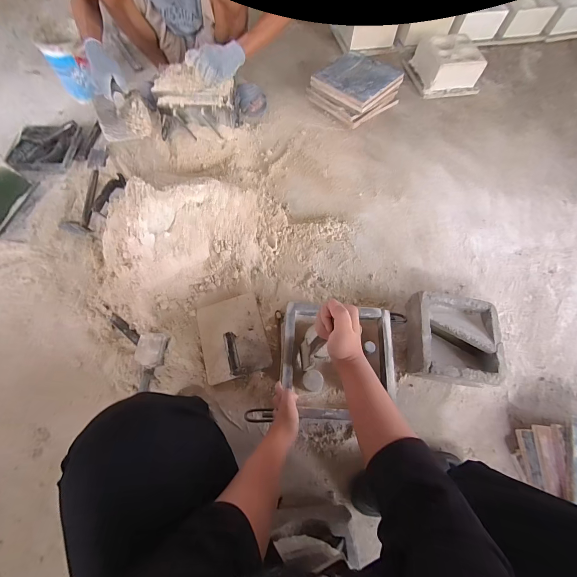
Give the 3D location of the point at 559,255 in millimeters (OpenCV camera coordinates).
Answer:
(798, -98, 834)

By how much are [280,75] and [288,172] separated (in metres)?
0.517

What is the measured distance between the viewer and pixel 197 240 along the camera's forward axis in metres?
0.757

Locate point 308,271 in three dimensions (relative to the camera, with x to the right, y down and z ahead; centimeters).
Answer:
(5.8, -4.8, 81.3)

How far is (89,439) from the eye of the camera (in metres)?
0.308

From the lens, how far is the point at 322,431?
2.189 ft

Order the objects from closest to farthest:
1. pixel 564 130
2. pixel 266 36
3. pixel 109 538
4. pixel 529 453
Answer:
pixel 109 538, pixel 529 453, pixel 266 36, pixel 564 130

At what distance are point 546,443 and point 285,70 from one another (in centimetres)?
147.8

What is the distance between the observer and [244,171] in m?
0.944

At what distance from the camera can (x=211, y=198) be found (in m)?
0.749

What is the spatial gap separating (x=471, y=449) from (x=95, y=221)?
1.176m

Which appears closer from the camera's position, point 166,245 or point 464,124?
point 166,245

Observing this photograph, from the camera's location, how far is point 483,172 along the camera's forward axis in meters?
0.942

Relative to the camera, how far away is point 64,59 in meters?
0.938

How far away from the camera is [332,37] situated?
4.071 feet

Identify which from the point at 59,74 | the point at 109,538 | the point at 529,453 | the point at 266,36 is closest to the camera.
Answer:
the point at 109,538

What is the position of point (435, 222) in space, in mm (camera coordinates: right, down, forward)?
(451, -203, 871)

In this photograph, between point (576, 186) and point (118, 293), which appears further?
point (576, 186)

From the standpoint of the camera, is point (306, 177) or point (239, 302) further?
point (306, 177)

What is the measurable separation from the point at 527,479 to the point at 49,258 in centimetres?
130.9

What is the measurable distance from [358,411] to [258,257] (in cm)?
53.5

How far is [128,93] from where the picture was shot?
845 mm

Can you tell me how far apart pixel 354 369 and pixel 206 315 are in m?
0.493
